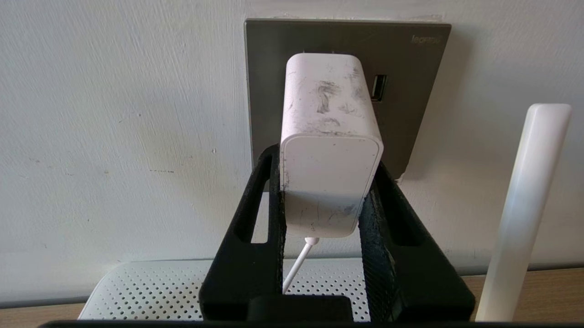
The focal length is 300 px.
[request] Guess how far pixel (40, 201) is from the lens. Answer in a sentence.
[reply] The depth is 173 mm.
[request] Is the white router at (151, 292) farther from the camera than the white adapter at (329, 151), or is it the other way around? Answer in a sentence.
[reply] The white router is further away.
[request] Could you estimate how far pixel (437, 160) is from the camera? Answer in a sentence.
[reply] It's about 176 mm away.
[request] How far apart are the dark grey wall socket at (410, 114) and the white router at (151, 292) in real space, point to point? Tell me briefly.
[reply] Around 189 mm.
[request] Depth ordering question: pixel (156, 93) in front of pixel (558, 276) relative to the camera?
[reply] Yep
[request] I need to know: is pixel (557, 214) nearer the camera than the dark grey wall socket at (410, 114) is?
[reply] Nope
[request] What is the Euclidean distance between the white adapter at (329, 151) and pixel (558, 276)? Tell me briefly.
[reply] roughly 252 mm
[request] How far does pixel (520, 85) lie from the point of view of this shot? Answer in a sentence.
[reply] It's roughly 156 mm from the lens.
